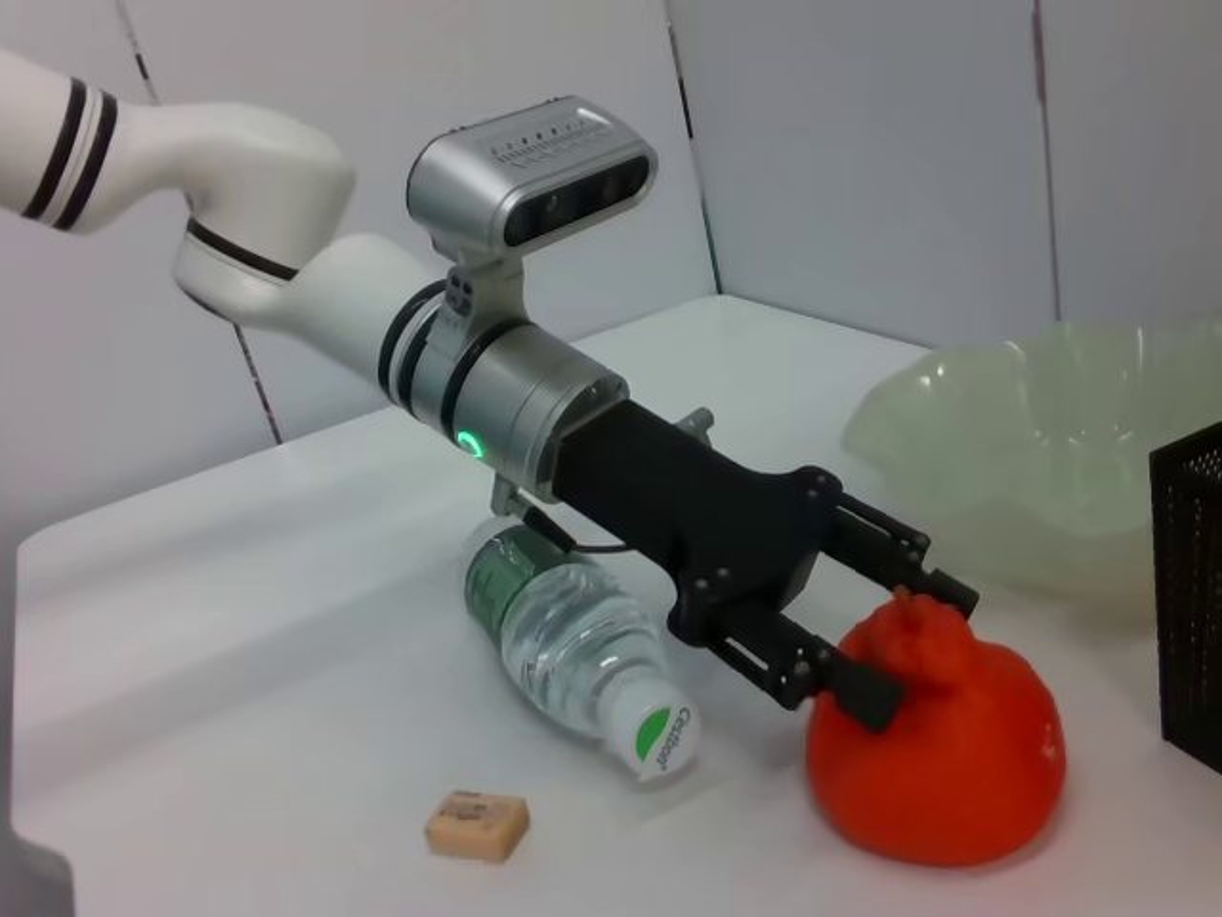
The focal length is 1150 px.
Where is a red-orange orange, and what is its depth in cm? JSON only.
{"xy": [946, 755], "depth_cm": 35.4}
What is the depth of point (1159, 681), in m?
0.39
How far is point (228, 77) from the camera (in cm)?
82.4
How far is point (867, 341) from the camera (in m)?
0.84
